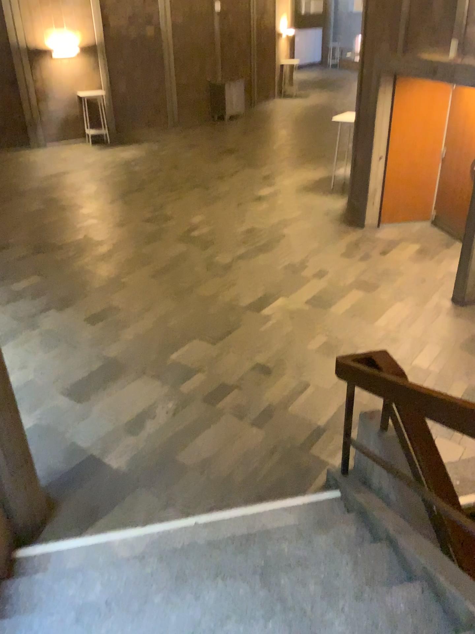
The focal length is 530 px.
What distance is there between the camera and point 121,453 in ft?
12.5

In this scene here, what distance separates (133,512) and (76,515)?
349mm

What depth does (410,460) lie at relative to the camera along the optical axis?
302 centimetres

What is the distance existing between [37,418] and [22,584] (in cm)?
164

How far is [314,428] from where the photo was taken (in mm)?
4012

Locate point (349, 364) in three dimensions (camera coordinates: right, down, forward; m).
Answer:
(0.66, 0.32, 3.08)

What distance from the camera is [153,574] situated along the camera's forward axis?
8.52 feet

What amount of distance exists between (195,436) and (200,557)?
129cm

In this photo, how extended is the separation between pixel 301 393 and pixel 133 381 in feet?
4.79

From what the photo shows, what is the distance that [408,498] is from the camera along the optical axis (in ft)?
9.84

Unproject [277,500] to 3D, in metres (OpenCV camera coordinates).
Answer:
(0.26, 1.22, 3.38)

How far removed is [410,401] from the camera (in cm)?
224

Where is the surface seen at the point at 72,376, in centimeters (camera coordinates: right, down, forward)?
(-146, 59, 465)

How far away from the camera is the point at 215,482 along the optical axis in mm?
3547

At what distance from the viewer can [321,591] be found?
231 centimetres

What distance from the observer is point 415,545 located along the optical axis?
246 cm

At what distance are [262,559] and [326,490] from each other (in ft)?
2.94

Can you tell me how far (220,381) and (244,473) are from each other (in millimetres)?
1093
